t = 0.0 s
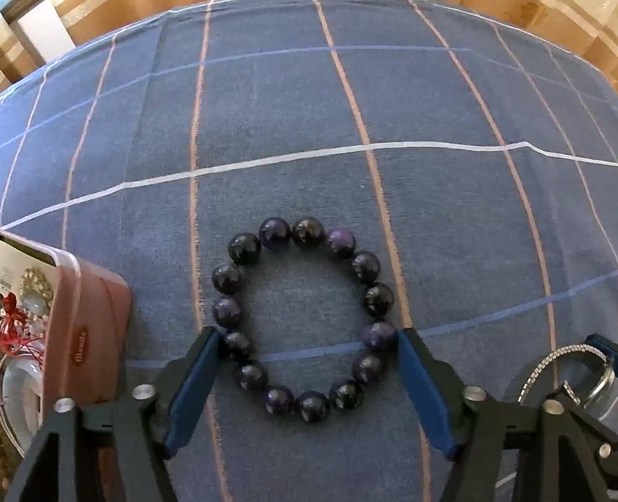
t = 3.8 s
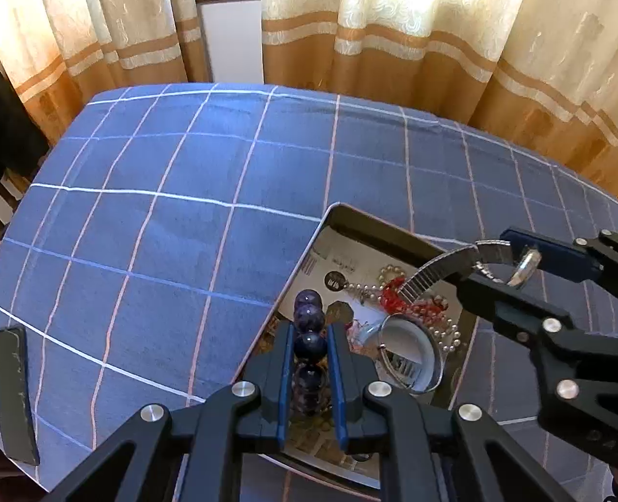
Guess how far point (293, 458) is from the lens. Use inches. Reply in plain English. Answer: From the lens, point (293, 458) is about 7.5 inches away.
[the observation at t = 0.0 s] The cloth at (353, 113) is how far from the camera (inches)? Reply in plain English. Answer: The cloth at (353, 113) lies at roughly 5.9 inches from the camera.
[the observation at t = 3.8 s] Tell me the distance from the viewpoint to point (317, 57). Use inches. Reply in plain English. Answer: The distance between the lens and point (317, 57) is 25.0 inches.
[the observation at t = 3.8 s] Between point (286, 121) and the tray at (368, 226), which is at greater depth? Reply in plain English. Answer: Checking point (286, 121) against the tray at (368, 226), the farther from the camera turns out to be point (286, 121).
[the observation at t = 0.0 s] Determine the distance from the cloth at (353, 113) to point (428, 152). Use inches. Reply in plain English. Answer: As the crow flies, the cloth at (353, 113) to point (428, 152) is 1.8 inches.
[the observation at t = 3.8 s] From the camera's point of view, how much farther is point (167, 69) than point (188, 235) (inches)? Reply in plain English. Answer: Point (167, 69) is farther from the camera than point (188, 235) by 11.3 inches.
